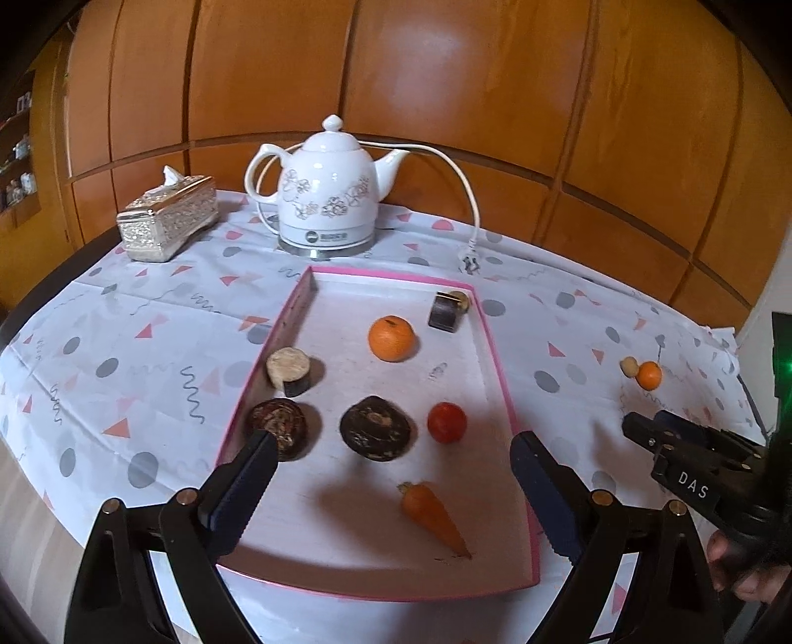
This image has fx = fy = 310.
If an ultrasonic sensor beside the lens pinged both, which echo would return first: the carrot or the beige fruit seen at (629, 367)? the carrot
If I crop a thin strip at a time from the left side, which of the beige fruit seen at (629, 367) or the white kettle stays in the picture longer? the beige fruit
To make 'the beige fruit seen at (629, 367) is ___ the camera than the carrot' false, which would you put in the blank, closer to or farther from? closer to
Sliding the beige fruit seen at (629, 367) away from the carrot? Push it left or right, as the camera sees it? right
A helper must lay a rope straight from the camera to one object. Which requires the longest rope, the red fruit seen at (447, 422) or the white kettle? the white kettle
